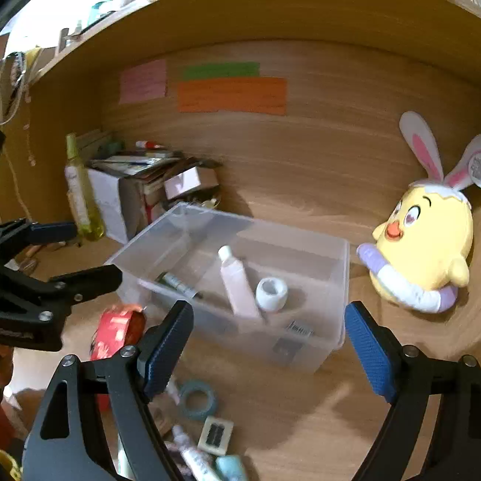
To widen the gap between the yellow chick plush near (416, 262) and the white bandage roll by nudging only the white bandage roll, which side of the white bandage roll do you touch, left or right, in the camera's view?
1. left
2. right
2
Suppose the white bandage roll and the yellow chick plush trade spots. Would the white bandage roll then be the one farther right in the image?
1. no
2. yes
2
